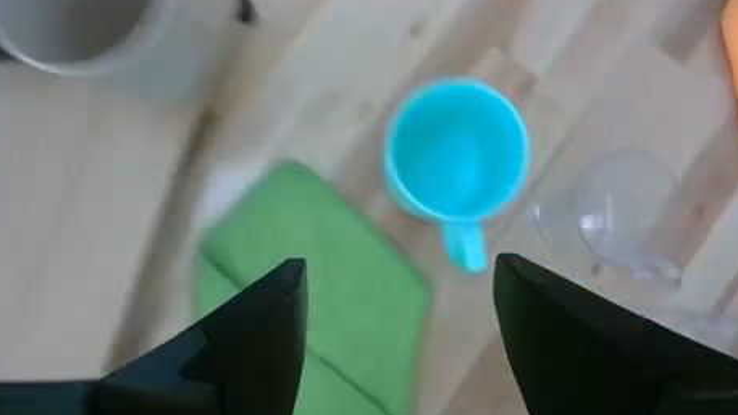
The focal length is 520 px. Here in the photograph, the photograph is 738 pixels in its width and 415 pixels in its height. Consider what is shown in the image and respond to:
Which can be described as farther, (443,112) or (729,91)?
(729,91)

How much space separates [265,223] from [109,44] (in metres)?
0.162

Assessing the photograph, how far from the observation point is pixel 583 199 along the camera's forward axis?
0.413 meters

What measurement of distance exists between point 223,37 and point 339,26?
0.094 meters

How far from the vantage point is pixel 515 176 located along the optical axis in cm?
32.3

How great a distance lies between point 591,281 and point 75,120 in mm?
396

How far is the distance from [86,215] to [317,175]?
16.3 cm

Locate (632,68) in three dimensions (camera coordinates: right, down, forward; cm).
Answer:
(21.2, -11.2, 42.3)

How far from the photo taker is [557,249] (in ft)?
1.344

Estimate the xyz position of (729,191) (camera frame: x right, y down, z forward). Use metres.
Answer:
(0.286, -0.013, 0.422)

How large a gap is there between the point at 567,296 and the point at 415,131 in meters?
0.279

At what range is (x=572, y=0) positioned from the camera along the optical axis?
42.3 centimetres

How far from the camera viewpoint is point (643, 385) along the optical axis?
0.062 meters

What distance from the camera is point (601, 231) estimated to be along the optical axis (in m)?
0.413

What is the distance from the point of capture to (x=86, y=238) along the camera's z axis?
34.6 cm

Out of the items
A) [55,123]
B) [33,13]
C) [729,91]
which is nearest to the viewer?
[33,13]

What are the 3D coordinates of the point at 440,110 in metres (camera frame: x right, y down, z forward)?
(0.047, -0.064, 0.348)

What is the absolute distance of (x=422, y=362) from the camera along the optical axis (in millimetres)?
399

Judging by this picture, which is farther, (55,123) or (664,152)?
(664,152)

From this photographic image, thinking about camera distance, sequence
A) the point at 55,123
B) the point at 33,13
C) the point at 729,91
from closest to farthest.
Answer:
1. the point at 33,13
2. the point at 55,123
3. the point at 729,91

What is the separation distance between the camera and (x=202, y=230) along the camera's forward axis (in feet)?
1.291

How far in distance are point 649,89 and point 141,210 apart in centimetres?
39.9

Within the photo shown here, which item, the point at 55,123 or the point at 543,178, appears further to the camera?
the point at 543,178
